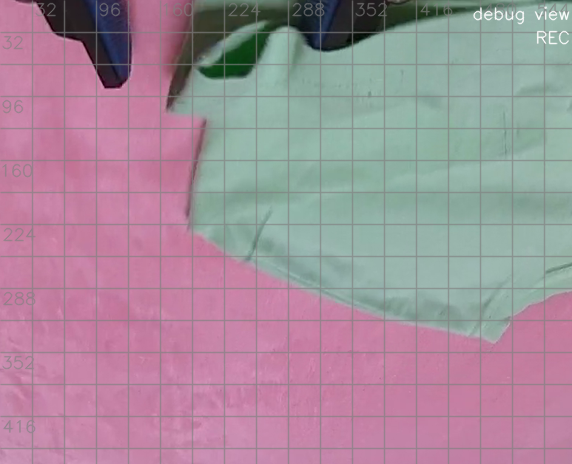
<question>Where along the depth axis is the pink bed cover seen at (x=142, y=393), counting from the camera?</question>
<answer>I'd estimate 9.1 in.</answer>
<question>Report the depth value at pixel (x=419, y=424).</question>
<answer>The camera is 12.0 in from pixel (x=419, y=424).</answer>
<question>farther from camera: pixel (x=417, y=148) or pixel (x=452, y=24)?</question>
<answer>Pixel (x=417, y=148) is the farther one.</answer>
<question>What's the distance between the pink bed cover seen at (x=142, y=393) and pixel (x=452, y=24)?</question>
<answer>The distance is about 9.0 in.</answer>
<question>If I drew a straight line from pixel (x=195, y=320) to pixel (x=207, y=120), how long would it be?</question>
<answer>That's roughly 3.8 in.</answer>
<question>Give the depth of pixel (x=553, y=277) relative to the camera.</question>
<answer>About 8.2 in.</answer>
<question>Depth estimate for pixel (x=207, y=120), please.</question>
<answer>Around 5.4 in.</answer>
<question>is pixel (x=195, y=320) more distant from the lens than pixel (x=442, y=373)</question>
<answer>nope</answer>
